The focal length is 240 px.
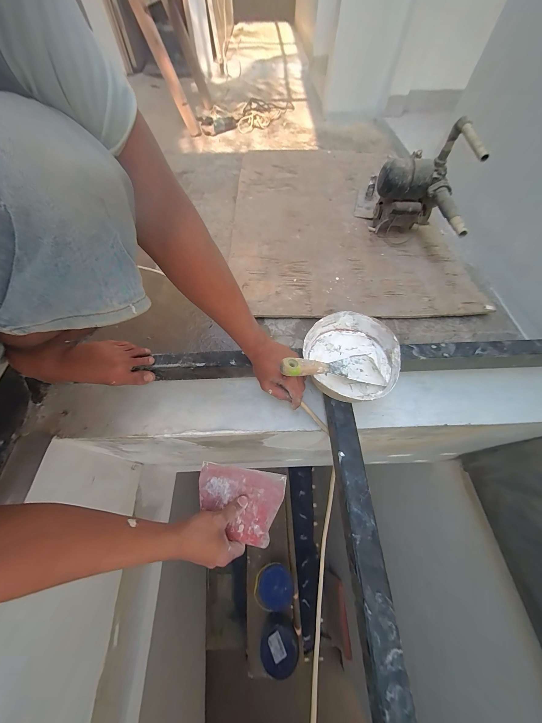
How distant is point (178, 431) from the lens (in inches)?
19.42

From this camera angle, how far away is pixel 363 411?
519 mm

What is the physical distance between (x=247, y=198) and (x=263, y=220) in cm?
19.5

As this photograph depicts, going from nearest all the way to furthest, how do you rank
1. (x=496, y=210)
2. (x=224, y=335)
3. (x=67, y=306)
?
(x=67, y=306), (x=224, y=335), (x=496, y=210)

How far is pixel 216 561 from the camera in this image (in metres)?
0.396

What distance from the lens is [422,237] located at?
98.6 centimetres

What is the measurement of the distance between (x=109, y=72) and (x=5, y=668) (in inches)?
34.18

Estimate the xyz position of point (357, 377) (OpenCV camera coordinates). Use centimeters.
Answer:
(15.5, 2.7, 43.5)

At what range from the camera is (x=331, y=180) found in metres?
1.211

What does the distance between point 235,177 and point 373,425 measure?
1.394 meters

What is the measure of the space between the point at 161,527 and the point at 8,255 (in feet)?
1.264

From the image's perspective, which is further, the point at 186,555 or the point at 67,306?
the point at 186,555

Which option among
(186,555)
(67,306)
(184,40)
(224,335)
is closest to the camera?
(67,306)

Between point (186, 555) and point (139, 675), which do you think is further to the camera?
point (139, 675)

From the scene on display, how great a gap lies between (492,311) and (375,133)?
56.46 inches

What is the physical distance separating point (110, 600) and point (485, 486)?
47.28 inches

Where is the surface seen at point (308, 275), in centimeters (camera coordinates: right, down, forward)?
(13.4, -32.0, 87.5)

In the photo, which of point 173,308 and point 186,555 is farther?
point 173,308

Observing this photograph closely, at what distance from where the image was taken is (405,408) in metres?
0.529

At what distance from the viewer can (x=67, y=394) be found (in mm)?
532

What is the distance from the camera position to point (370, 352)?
0.491 metres

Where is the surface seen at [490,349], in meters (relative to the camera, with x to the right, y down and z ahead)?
(0.446, -0.027, 0.493)

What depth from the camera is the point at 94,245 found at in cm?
18.2
